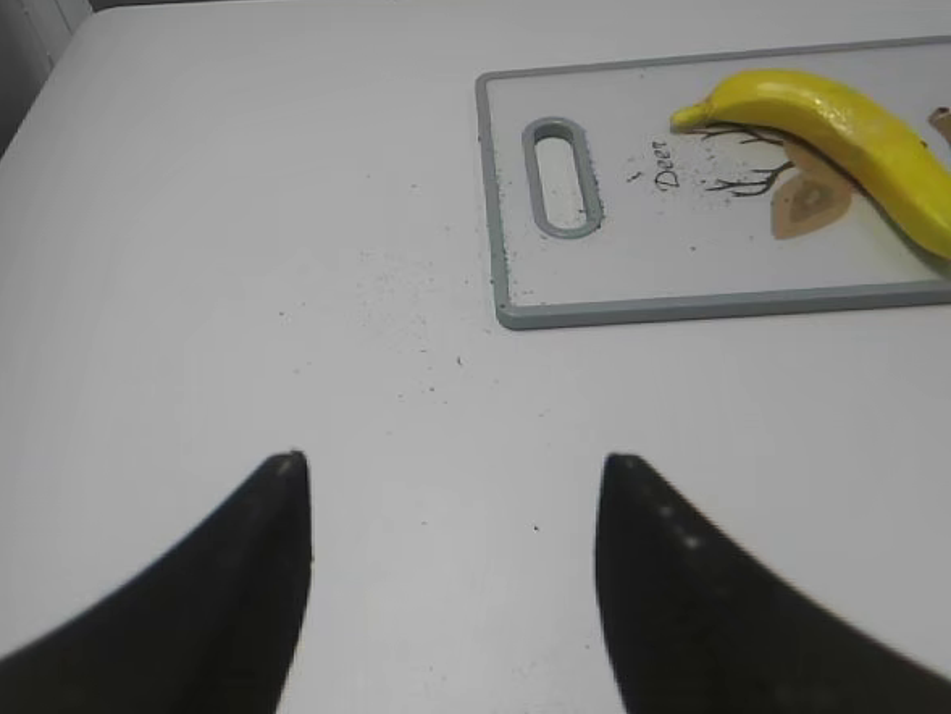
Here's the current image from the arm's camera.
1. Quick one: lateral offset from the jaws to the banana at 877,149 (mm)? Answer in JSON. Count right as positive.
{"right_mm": 241}
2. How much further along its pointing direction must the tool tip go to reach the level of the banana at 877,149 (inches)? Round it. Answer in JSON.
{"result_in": 14}
